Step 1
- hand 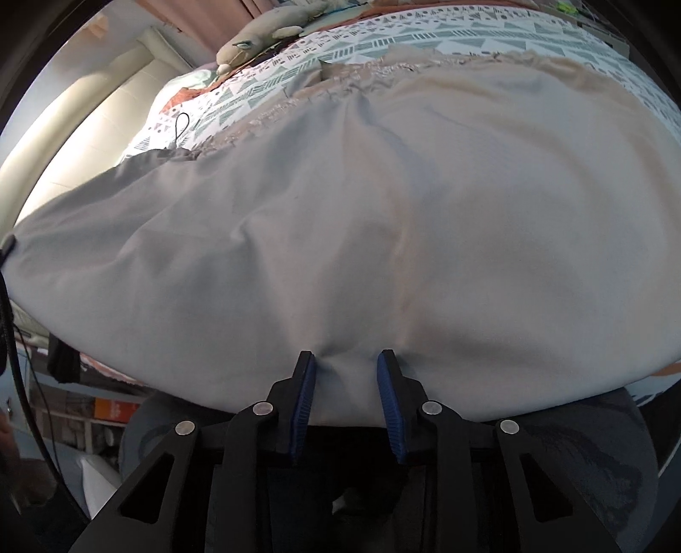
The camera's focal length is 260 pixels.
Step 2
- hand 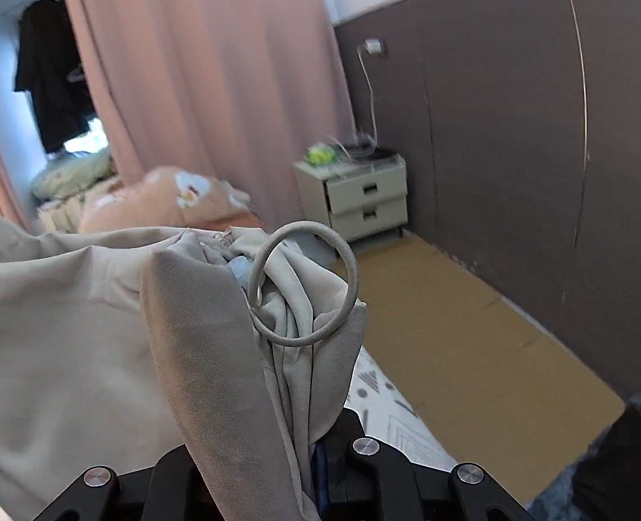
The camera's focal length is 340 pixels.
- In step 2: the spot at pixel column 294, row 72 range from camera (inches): 62.4
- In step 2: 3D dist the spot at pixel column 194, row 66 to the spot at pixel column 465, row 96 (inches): 48.1
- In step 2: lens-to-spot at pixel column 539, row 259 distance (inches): 39.2
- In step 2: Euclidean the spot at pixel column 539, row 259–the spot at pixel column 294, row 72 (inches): 55.5
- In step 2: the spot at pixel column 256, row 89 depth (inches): 61.0
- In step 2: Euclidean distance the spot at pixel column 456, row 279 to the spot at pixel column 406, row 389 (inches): 23.4
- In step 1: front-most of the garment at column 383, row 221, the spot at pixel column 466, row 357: spot at pixel column 466, row 357
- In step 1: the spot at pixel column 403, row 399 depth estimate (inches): 3.2
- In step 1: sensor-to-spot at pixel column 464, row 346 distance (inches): 3.9
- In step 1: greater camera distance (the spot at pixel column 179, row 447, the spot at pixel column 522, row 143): spot at pixel column 522, row 143
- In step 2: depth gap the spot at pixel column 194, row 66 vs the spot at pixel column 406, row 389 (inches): 17.7
